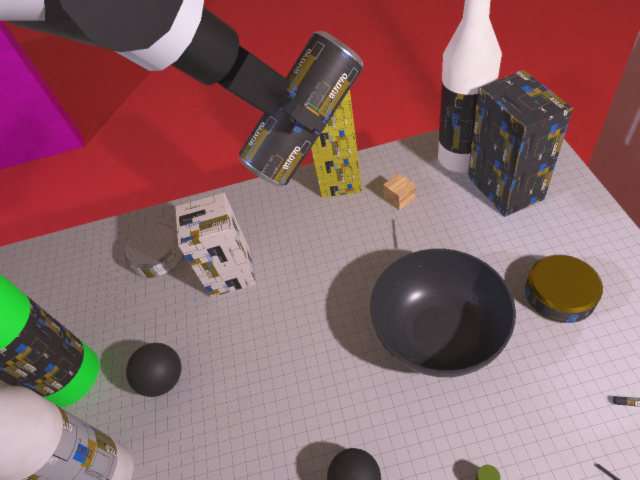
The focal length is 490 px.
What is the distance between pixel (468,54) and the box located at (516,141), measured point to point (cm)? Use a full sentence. The distance from pixel (468,54) to the box located at (516,141) is 12.9 centimetres.
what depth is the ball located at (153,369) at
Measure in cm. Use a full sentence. In camera coordinates, the ball located at (153,369) has a depth of 58.9 centimetres.
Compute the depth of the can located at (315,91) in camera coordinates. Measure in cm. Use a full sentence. The distance from the camera to the can located at (315,91) comes out to 41.6 centimetres.
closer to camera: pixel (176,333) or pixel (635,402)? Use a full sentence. Looking at pixel (176,333) and pixel (635,402), what sits nearer the lens is pixel (635,402).
